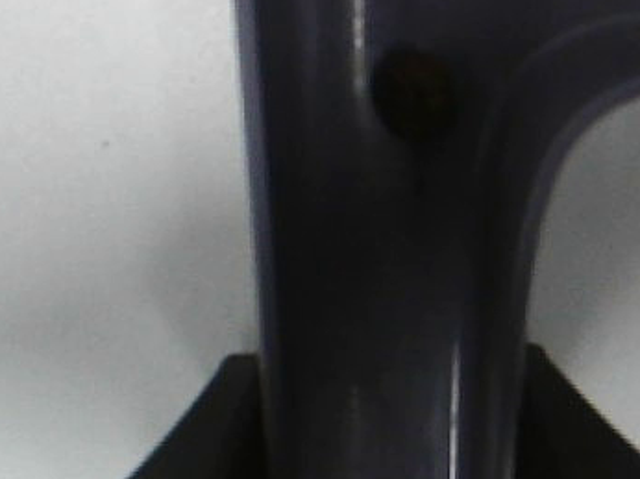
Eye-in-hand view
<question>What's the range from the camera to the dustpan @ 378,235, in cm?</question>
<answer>11.4 centimeters</answer>
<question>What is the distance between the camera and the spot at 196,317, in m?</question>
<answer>0.129 meters</answer>
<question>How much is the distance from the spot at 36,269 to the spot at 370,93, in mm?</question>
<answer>53 millimeters</answer>
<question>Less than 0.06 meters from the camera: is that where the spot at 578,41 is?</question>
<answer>no</answer>
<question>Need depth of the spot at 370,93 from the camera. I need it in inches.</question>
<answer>4.2 inches</answer>
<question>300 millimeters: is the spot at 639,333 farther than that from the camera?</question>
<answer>no</answer>
